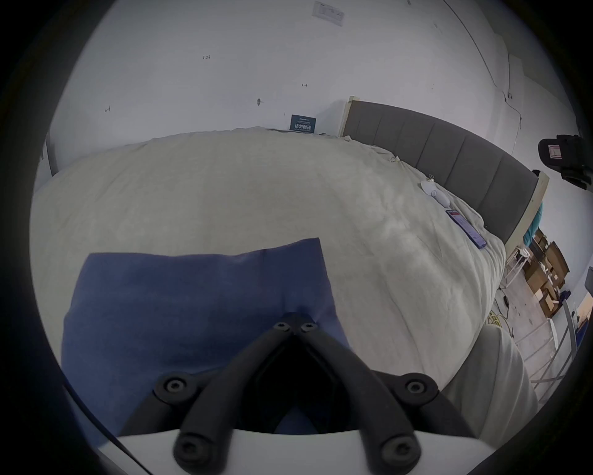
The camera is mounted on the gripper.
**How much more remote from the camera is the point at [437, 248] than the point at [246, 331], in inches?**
5.8 in

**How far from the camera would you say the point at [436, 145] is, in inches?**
19.4 in

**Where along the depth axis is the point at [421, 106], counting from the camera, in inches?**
43.8 in

